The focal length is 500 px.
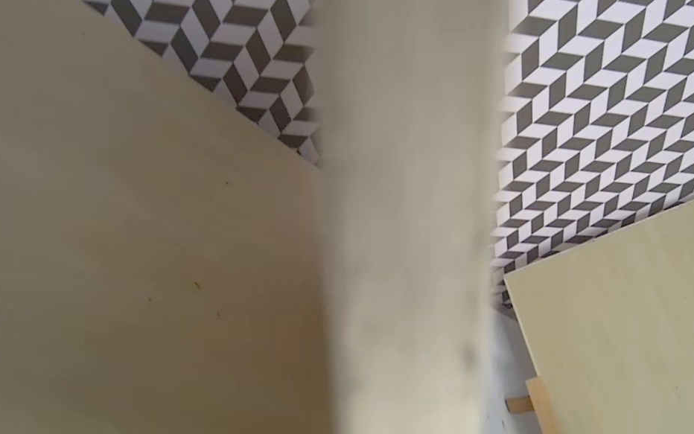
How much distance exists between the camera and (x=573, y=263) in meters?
0.713

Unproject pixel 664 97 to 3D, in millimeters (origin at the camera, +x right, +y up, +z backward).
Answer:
(331, 116, -533)

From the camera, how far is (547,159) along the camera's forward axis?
0.582 metres

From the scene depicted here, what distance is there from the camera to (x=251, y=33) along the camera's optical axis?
17.94 inches

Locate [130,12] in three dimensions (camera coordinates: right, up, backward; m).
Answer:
(-0.183, 0.161, -0.430)

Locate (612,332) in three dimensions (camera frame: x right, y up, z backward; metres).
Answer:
(0.350, -0.144, -0.657)

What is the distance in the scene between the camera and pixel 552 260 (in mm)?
728

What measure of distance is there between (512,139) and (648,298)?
294 millimetres

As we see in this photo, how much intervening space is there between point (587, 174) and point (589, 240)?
14.9 centimetres

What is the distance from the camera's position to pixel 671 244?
66.8 centimetres

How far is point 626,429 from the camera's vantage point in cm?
60.4

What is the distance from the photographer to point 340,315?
0.039 m

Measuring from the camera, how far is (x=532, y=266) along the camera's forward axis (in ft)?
2.419

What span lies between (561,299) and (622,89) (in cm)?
29.5

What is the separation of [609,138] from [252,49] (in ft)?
1.303

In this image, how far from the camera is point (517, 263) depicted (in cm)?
74.4
